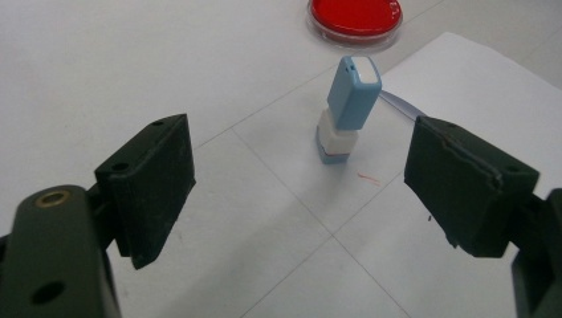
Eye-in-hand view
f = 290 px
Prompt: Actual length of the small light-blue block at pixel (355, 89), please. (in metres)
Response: about 0.035 m

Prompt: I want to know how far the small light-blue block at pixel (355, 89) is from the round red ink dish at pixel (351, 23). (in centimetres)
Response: about 13.0 cm

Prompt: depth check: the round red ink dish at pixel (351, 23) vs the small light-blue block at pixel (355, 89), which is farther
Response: the round red ink dish

